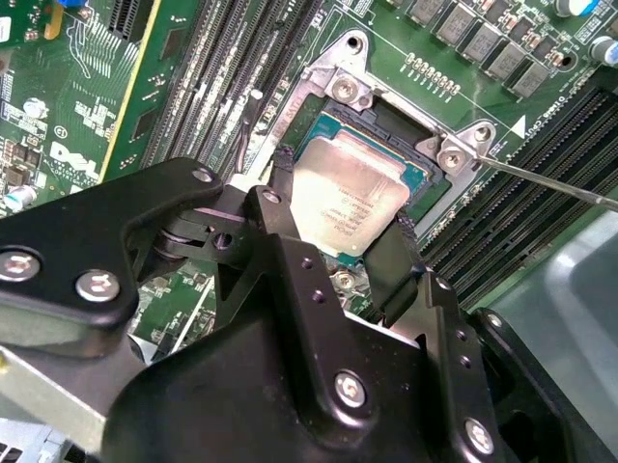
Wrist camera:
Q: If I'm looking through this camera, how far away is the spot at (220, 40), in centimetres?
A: About 12.7 cm.
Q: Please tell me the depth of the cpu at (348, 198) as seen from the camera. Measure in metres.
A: About 0.142 m.
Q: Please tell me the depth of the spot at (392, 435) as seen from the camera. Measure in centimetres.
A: About 6.6 cm.
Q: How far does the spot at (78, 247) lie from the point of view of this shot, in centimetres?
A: About 6.5 cm.
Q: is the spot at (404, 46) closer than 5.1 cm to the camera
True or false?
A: False.
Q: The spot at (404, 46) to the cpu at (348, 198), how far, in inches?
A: About 2.1 in.
